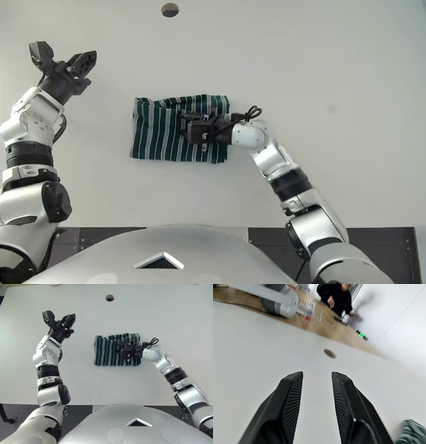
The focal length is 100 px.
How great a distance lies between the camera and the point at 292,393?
0.07 metres

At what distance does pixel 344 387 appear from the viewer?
0.213ft

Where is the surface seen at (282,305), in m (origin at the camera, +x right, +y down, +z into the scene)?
(-0.118, -0.200, 0.316)

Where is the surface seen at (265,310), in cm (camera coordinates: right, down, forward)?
(-18.2, -19.7, 33.9)

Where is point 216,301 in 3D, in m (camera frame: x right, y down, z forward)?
(-0.274, -0.179, 0.253)

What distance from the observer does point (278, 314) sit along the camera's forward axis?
0.34 metres

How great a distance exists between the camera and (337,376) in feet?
0.26

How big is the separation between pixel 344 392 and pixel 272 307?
1.205ft

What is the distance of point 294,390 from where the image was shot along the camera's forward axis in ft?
0.23

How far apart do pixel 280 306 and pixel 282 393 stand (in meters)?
0.35

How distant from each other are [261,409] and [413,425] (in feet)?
1.09

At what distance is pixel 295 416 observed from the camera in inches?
2.83

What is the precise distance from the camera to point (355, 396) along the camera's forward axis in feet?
0.20

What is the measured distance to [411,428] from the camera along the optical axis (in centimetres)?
22.4

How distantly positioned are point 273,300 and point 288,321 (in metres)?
0.08

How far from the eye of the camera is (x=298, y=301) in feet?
1.18

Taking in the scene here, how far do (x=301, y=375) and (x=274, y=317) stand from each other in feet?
1.09
